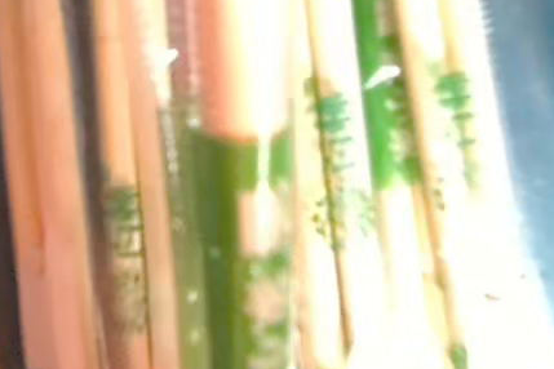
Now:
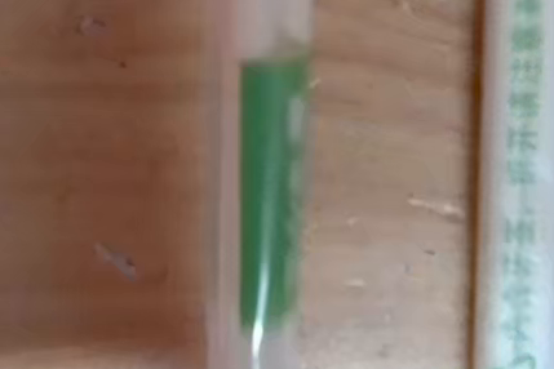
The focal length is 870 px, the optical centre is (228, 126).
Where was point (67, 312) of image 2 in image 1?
out of view
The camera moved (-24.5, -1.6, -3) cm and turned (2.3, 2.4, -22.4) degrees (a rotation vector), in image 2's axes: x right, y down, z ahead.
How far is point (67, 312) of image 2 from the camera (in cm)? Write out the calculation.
In image 1: out of view, so can't triangulate
Depth ≈ 12.2 cm
